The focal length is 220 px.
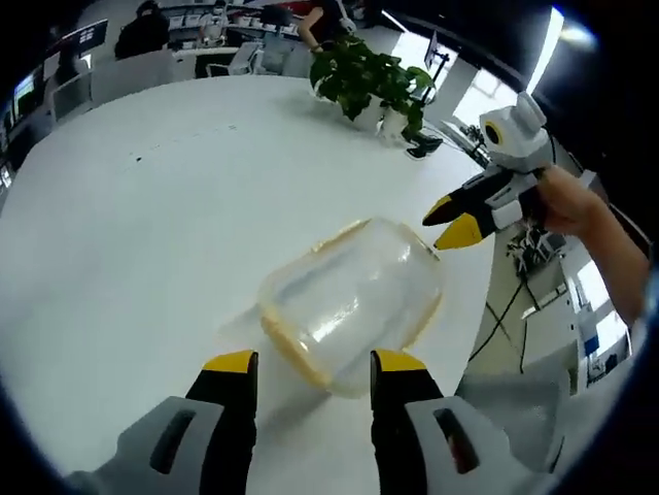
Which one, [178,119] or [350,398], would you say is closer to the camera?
[350,398]

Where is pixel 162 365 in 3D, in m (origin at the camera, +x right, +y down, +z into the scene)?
(-0.140, 0.100, 0.131)

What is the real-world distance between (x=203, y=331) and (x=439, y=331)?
0.906ft

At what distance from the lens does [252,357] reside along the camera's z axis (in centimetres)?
9.7

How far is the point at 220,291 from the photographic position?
193 millimetres

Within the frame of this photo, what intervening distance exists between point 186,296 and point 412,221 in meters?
0.358

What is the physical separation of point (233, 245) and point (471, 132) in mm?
3475

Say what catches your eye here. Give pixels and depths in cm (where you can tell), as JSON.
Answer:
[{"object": "clear plastic food container", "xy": [350, 301]}, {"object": "potted plant", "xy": [369, 78], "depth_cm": 42.1}, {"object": "tabletop", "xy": [124, 227]}]

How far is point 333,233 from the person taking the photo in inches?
11.12

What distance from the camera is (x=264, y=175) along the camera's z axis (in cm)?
30.8

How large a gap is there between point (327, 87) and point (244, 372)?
27.06 inches

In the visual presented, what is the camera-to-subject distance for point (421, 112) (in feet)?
1.621

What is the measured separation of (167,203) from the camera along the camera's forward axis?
8.84 inches

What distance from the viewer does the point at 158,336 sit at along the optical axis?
14.4cm

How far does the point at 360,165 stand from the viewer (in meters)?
0.421

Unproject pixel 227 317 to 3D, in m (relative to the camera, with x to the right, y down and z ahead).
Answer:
(-0.089, 0.061, 0.181)

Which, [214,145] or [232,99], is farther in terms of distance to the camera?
[232,99]

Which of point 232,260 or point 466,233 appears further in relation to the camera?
point 232,260
